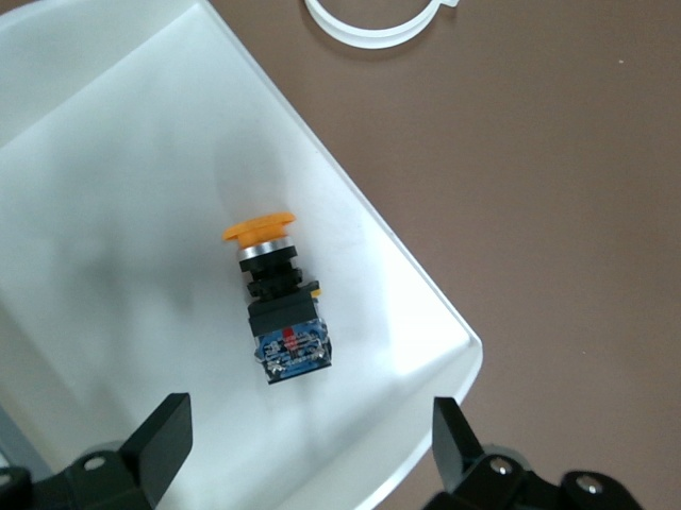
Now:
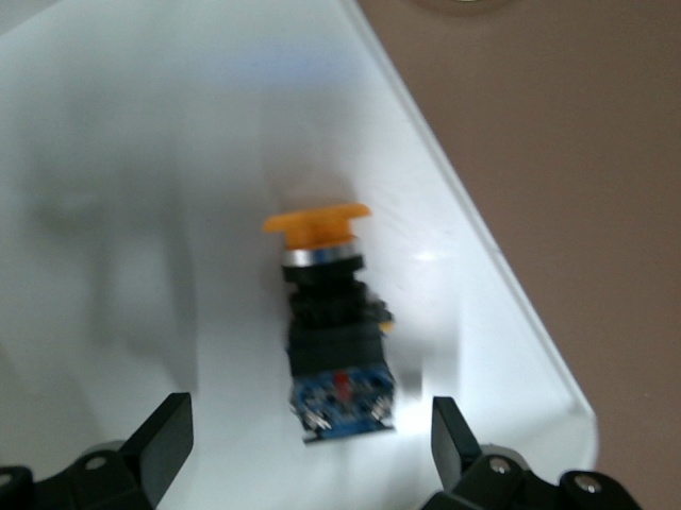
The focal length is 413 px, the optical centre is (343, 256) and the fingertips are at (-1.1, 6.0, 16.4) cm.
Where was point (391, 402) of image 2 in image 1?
[327, 346]
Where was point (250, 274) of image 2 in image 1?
[219, 272]
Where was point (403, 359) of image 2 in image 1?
[340, 321]
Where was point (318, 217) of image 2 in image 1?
[257, 223]
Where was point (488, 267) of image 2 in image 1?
[392, 247]
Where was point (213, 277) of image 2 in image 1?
[192, 279]
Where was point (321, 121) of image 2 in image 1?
[257, 160]
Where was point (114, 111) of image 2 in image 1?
[107, 176]
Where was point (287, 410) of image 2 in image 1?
[255, 362]
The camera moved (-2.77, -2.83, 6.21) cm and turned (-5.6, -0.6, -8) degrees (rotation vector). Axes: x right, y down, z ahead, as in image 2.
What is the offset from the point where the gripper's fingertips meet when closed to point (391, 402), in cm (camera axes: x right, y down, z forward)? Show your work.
In image 1: (327, 346)
Lens distortion: small
Corrected for the turn = (327, 346) rotated by (5.6, 0.6, 8) degrees = (322, 302)
Shift in y = 302 - 402 = -100 px
Pixels from centre = 302 - 256 = 46 px
Depth = (focal length * move down - pixels from centre * move ahead) / shift = (413 * (-2.83) - 46 * 6.21) / (-100) = (-1168.79 - 285.66) / (-100) = -1454.45 / (-100) = 14.5 cm
Right of the camera = (x - centre x) * depth / focal length = (391 - 343) * 14.5 / 413 = 1.7 cm
Down from the camera = (y - centre y) * depth / focal length = (402 - 256) * 14.5 / 413 = 5.1 cm
Offset = (right, down, depth) - fingertips = (1.7, 5.1, 14.5) - (-1.1, 6.0, 16.4) = (2.8, -0.9, -1.9) cm
Would closing now pinch that exact spot? maybe
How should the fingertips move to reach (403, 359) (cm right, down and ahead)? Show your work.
In image 1: (340, 321)
Lens distortion: small
Corrected for the turn = (340, 321) rotated by (5.6, 0.6, 8) degrees = (338, 280)
Shift in y = 280 - 359 = -79 px
Pixels from centre = 280 - 256 = 24 px
Depth = (focal length * move down - pixels from centre * move ahead) / shift = (413 * (-2.83) - 24 * 6.21) / (-79) = (-1168.79 - 149.04) / (-79) = -1317.83 / (-79) = 16.7 cm
Right of the camera = (x - centre x) * depth / focal length = (403 - 343) * 16.7 / 413 = 2.4 cm
Down from the camera = (y - centre y) * depth / focal length = (359 - 256) * 16.7 / 413 = 4.2 cm
Offset = (right, down, depth) - fingertips = (2.4, 4.2, 16.7) - (-1.1, 6.0, 16.4) = (3.5, -1.8, 0.3) cm
Would closing now pinch that exact spot? maybe
